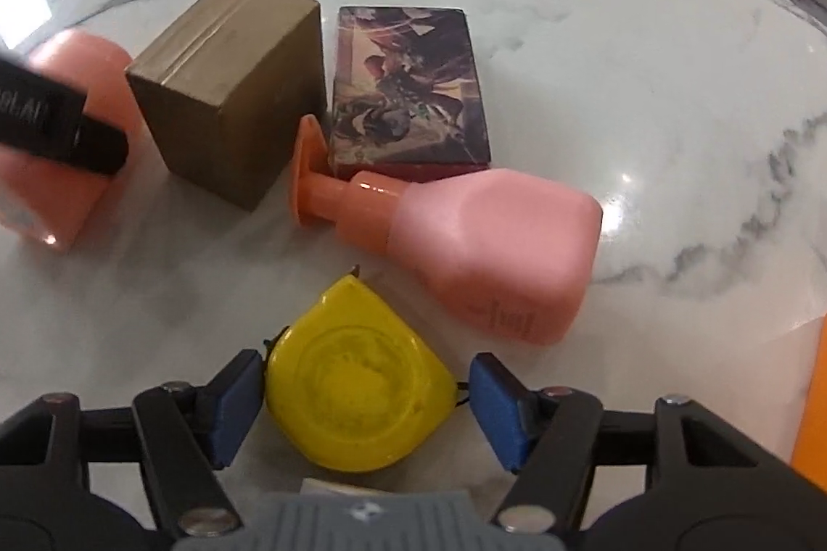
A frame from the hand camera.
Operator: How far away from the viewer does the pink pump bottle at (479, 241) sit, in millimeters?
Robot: 152 millimeters
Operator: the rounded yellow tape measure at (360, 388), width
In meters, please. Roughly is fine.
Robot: 0.05 meters
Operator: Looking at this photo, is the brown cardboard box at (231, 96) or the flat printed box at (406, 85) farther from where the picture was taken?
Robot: The flat printed box
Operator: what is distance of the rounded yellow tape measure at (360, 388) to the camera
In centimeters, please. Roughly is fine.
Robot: 14 centimeters
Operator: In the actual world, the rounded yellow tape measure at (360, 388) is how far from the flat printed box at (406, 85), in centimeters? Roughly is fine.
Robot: 12 centimeters
